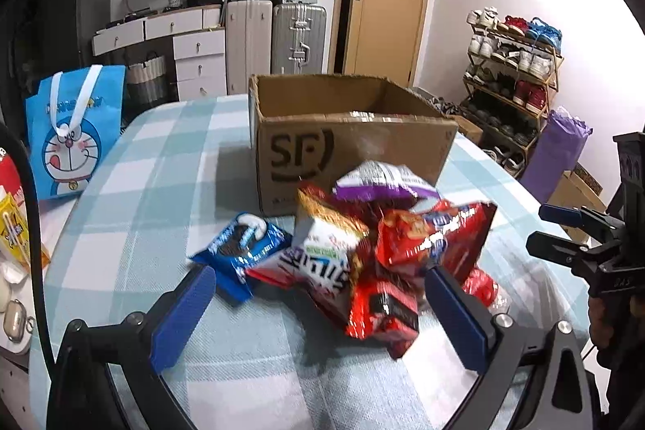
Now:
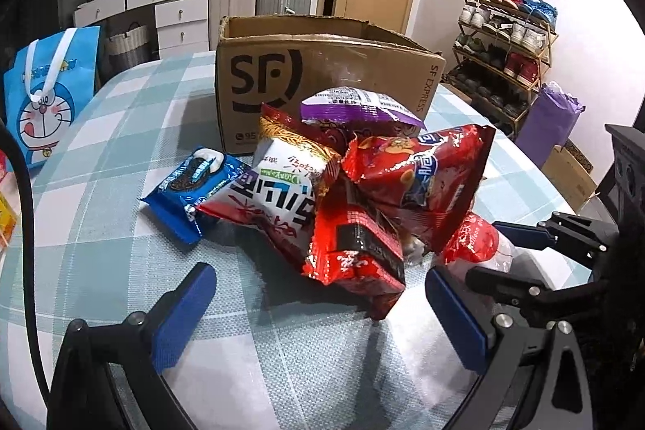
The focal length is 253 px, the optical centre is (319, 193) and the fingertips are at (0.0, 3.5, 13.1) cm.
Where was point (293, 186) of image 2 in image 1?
[333, 260]
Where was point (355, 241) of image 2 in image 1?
[383, 306]
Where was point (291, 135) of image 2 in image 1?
[328, 212]
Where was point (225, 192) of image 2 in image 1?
[274, 261]
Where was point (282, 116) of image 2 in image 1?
[317, 191]
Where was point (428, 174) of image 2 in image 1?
[439, 253]
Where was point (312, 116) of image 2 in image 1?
[346, 196]
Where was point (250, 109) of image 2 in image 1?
[287, 179]
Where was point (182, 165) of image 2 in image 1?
[227, 228]
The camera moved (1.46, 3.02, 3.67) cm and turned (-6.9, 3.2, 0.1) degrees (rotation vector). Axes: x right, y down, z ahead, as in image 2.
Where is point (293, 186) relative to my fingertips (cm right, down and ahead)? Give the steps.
In image 1: (333, 260)
Lens distortion: small
Without the rotation = (333, 260) rotated by (6.9, -3.2, -0.1) degrees = (319, 228)
Disparity in y = 228 − 186 = 42 px
Pixels from centre = 228 − 193 = 35 px
Depth = (focal length × move down − pixels from centre × move ahead) ÷ disparity = (253 × 3.02 − 35 × 3.67) ÷ 42 = (764.06 − 128.45) ÷ 42 = 635.61 ÷ 42 = 15.1 cm
Right of the camera = (x − centre x) × depth ÷ focal length = (293 − 319) × 15.1 ÷ 253 = -1.6 cm
Down from the camera = (y − centre y) × depth ÷ focal length = (186 − 193) × 15.1 ÷ 253 = -0.4 cm
Offset = (right, down, depth) − fingertips = (-1.6, -0.4, 15.1) − (0.0, 3.5, 13.1) = (-1.6, -3.9, 2.0) cm
Between the fingers? no
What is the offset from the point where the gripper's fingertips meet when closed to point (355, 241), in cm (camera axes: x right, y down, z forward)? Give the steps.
In image 1: (383, 306)
Lens distortion: too large to triangulate
Estimated depth ≈ 11.5 cm
Right of the camera = (x − centre x) × depth ÷ focal length = (355 − 319) × 11.5 ÷ 253 = 1.6 cm
Down from the camera = (y − centre y) × depth ÷ focal length = (241 − 193) × 11.5 ÷ 253 = 2.2 cm
Offset = (right, down, depth) − fingertips = (1.6, 2.2, 11.5) − (0.0, 3.5, 13.1) = (1.6, -1.3, -1.6) cm
Between the fingers? maybe
